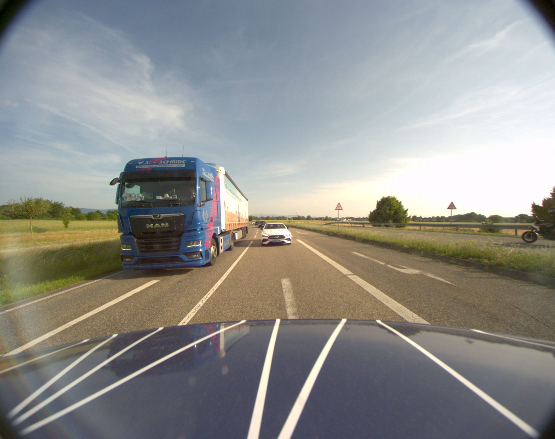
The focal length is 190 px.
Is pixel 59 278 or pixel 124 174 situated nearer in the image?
pixel 124 174

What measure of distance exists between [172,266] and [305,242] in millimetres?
9807

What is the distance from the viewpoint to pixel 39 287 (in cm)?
604

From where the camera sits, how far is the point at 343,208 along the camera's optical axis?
1859cm

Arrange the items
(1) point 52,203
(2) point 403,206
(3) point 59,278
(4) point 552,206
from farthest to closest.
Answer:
(2) point 403,206 > (1) point 52,203 > (4) point 552,206 > (3) point 59,278

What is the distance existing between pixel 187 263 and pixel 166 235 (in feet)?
3.25

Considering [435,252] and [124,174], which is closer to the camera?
[124,174]

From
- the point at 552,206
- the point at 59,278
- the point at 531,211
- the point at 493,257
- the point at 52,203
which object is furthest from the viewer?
the point at 52,203

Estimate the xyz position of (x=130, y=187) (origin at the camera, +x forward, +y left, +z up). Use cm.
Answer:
(564, 430, 98)

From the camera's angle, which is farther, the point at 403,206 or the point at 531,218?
the point at 403,206

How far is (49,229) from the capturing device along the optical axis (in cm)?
3480

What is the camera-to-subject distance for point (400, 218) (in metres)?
31.3

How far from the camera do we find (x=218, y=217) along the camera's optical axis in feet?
26.3

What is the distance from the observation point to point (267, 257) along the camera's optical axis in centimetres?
899

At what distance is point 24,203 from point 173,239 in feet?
87.5

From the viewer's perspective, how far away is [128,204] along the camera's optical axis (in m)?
5.61

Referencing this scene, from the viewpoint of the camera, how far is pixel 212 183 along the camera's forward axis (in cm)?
771

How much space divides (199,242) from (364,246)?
30.7 feet

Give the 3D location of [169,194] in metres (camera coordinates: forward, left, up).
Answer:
(7.01, 3.94, 0.99)

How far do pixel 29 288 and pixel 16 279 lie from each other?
2.61ft

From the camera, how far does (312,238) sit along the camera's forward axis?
53.9ft

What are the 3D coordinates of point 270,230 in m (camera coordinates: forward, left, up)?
(13.00, 0.52, -0.61)

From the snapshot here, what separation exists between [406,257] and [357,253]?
1.97m
